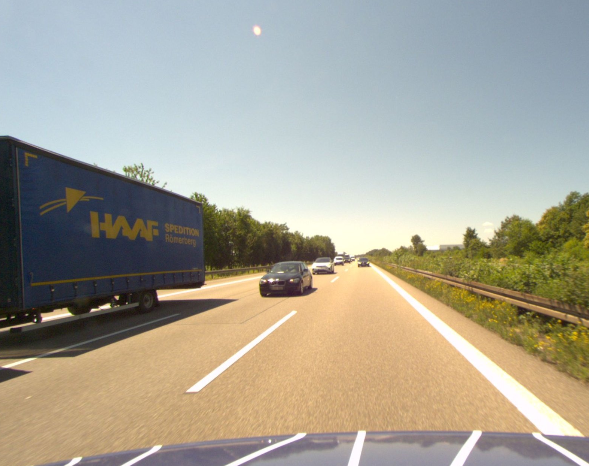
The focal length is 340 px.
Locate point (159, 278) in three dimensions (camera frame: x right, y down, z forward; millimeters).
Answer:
(-4148, 1531, 11953)

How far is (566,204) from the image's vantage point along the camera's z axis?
5619cm

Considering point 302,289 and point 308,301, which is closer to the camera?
point 308,301

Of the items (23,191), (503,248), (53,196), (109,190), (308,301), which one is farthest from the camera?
(503,248)

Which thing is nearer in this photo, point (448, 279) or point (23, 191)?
point (23, 191)

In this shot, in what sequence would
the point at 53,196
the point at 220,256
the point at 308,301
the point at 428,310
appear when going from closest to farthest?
1. the point at 53,196
2. the point at 428,310
3. the point at 308,301
4. the point at 220,256

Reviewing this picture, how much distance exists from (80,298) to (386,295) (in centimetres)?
975

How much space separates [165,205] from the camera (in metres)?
12.7

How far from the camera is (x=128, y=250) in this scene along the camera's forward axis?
10.7m

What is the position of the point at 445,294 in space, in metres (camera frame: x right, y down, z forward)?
(4.92, 1.98, 10.15)

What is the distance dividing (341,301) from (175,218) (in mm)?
6616

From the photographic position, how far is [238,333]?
7.94 m

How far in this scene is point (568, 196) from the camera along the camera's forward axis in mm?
57759

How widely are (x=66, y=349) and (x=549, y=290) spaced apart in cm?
974

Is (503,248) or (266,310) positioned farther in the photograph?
(503,248)

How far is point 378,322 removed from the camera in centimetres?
811

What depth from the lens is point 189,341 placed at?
7595mm

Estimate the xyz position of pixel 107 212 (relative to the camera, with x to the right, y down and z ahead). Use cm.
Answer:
(-463, -46, 1003)

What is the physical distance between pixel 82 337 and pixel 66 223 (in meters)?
2.63

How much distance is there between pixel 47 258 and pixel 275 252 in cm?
5837

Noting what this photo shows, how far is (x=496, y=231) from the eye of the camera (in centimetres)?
6485

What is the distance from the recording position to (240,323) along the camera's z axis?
9.27m

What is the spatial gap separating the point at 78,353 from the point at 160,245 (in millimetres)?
5205
